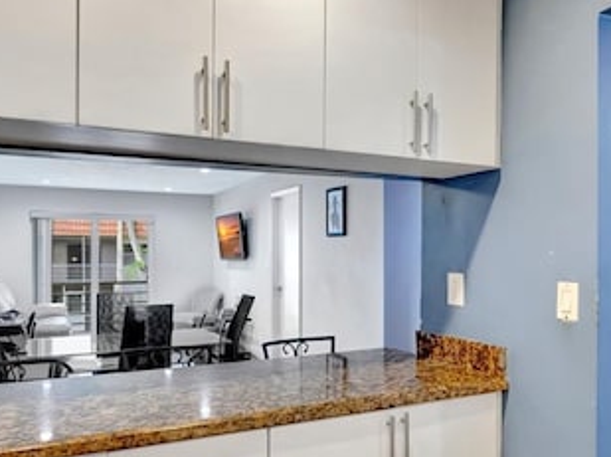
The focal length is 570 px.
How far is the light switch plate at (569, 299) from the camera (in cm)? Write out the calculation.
Edges: (567, 280), (567, 323)
Actual size ≈ 13.0 cm
Apparent size = 323 − 280 = 43 px
Distance from the camera = focal length × actual size ÷ apparent size = 570 × 13.0 ÷ 43 = 172.3 cm
